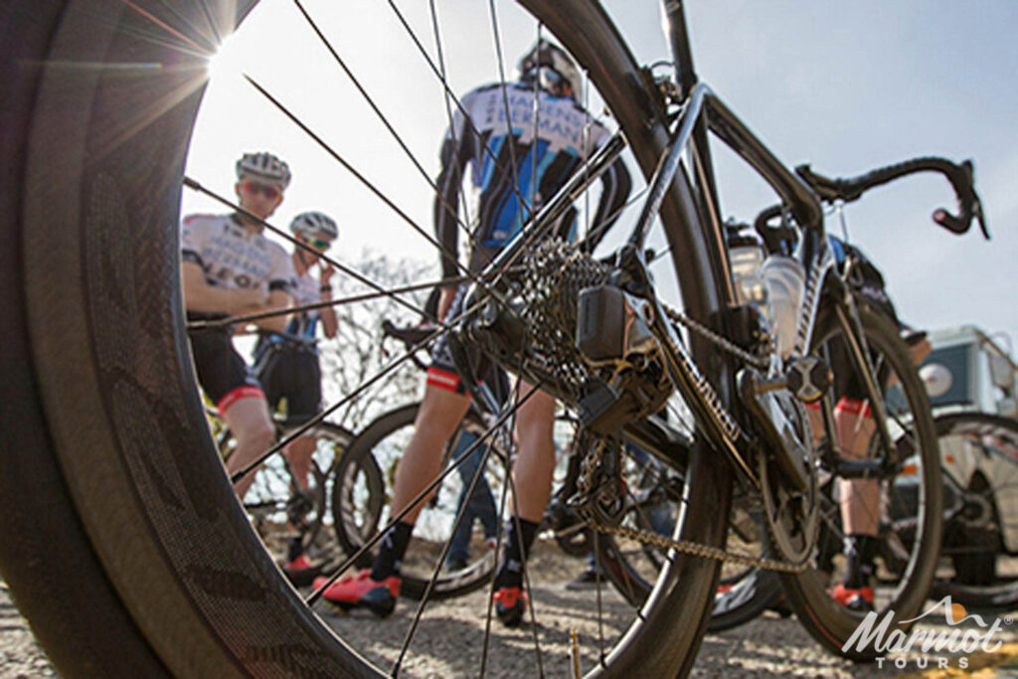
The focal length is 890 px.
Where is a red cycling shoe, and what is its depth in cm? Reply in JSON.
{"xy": [363, 593], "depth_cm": 243.8}
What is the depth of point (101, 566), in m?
0.983
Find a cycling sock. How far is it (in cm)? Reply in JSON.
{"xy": [515, 553], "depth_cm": 244.5}
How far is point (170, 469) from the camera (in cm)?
101.9
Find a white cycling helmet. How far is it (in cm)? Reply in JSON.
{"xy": [549, 67], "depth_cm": 304.6}
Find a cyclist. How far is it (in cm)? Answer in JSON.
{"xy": [492, 231], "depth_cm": 266.6}
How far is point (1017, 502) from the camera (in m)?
4.037
